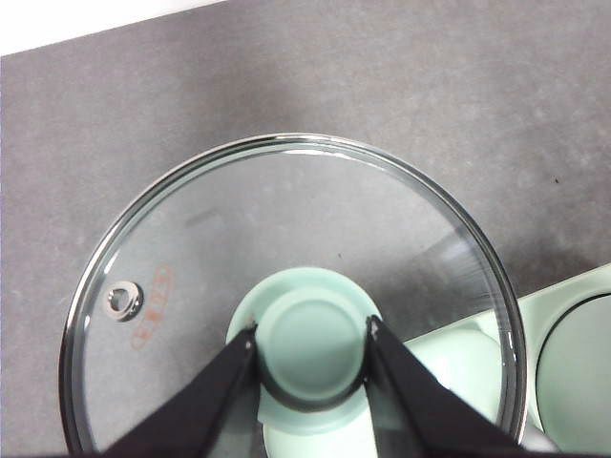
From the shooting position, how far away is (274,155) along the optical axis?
0.163 m

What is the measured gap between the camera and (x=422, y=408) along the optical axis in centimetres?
7.7

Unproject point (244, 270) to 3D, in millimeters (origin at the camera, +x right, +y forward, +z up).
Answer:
(-59, 375, -36)

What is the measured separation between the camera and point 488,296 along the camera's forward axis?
0.510 feet

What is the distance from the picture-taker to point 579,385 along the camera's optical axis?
0.884 feet

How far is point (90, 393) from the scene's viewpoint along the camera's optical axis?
0.144 metres

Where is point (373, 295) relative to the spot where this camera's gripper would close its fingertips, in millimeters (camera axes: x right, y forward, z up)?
(52, 252, -28)

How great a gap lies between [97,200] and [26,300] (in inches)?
3.87

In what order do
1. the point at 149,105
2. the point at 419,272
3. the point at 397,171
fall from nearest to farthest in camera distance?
1. the point at 397,171
2. the point at 419,272
3. the point at 149,105

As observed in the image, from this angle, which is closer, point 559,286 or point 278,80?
point 559,286

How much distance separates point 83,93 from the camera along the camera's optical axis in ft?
1.343

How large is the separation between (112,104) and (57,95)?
2.00 inches

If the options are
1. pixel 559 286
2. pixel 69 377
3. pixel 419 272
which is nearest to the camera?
pixel 69 377

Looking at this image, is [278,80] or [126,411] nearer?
[126,411]

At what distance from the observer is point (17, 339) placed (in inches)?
13.66

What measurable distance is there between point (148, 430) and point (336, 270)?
31.0 cm

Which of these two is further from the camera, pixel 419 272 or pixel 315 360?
pixel 419 272

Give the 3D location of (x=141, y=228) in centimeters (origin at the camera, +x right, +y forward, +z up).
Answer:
(-5.9, 15.1, 0.0)

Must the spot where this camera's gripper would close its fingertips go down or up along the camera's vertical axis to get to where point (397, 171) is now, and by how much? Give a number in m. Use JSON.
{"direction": "up", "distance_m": 0.052}

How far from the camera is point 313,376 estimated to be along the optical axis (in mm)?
104

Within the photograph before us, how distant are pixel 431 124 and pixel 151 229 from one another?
339 millimetres

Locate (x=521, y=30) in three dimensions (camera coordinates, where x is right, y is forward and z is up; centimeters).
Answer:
(22.3, 46.4, 21.3)

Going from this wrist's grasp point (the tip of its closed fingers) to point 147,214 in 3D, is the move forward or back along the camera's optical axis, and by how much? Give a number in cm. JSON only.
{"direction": "forward", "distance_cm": 2.9}

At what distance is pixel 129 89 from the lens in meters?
0.414

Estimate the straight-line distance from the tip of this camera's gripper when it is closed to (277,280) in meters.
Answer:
0.019

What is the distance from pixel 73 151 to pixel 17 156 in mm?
48

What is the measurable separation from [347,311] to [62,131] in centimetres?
38.9
